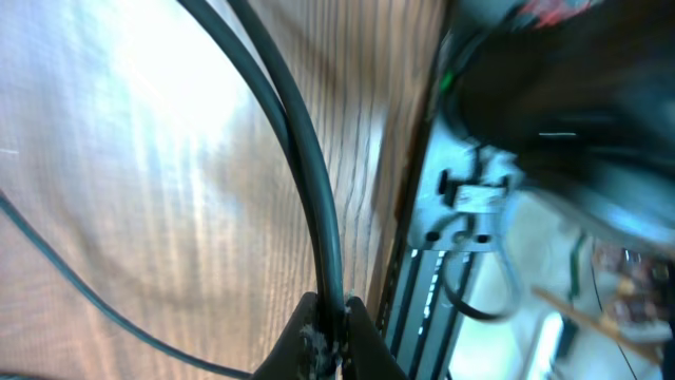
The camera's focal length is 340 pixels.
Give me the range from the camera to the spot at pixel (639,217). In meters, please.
0.074 m
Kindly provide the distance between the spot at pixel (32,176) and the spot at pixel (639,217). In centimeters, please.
26.2 cm
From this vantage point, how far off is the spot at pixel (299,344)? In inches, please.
2.6 in
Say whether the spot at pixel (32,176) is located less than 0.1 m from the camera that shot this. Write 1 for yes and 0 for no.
0
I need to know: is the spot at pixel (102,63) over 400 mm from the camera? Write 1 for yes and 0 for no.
0
